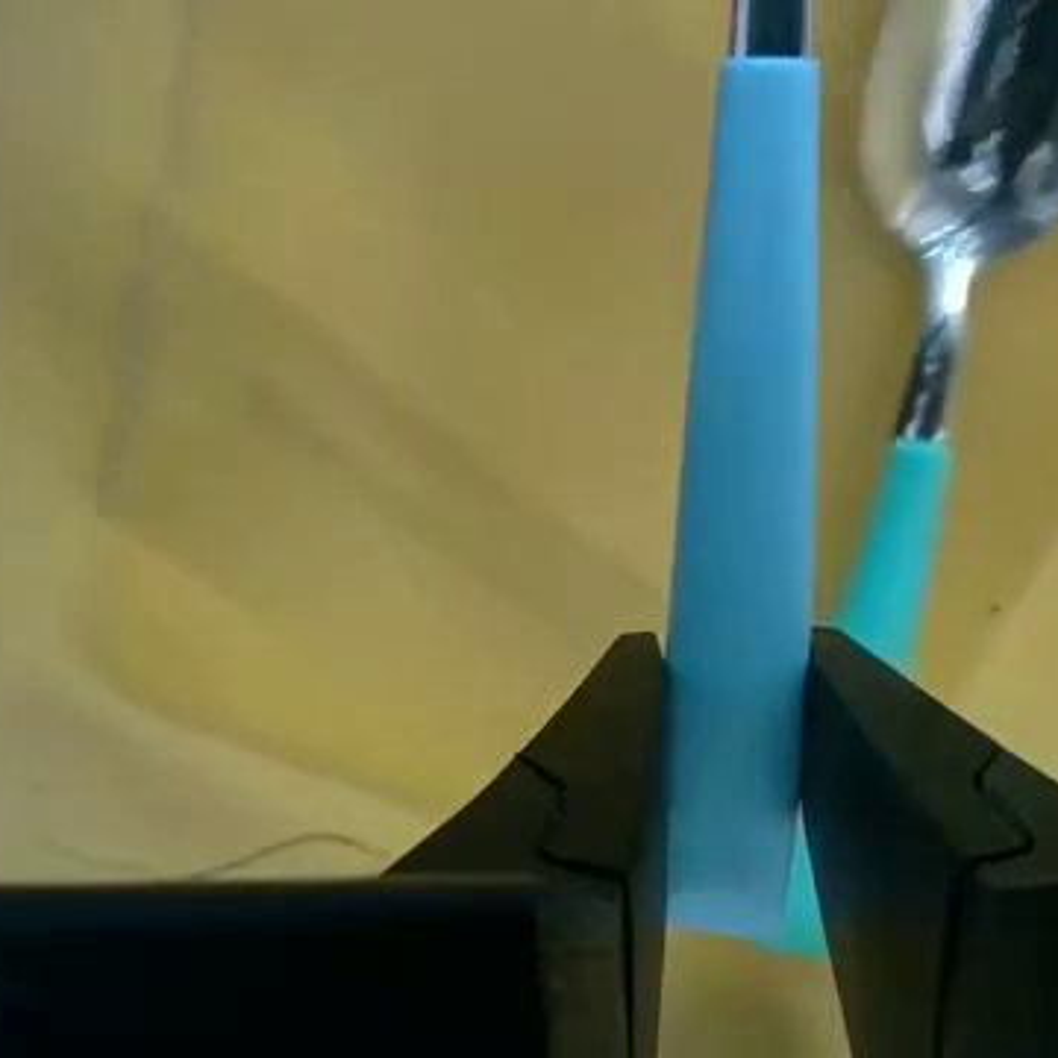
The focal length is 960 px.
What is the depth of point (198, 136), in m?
0.16
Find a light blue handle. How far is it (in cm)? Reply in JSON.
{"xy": [750, 445], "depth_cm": 9.3}
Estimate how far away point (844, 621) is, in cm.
16.7
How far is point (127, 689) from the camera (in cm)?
19.9
